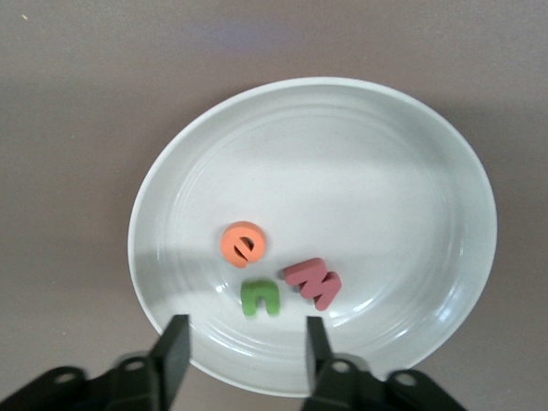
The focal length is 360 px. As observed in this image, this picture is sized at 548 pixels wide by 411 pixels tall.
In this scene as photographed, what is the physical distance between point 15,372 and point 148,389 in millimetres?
226

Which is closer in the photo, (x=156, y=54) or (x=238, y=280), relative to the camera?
(x=156, y=54)

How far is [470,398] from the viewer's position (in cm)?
27.3

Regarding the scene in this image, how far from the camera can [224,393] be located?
0.880ft

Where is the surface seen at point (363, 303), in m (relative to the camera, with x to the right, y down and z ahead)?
(0.058, 0.063, 0.231)

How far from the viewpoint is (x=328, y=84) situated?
0.159m

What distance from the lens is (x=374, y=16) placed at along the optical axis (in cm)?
17.1

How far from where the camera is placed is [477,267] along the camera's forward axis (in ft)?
0.658

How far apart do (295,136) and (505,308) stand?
188 mm

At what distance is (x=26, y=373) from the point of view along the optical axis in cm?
25.8

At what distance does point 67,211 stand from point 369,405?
19.0 centimetres

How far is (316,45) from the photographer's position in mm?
176

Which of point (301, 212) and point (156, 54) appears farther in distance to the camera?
point (301, 212)

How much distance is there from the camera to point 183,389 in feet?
0.873

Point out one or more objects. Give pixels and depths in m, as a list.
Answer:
- beige plate [313,233]: 0.211 m

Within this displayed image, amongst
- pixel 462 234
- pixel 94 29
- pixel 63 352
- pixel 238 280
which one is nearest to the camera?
pixel 94 29

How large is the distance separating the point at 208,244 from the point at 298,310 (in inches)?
2.94

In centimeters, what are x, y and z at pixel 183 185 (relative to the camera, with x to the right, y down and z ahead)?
(-4.8, -1.1, 18.9)
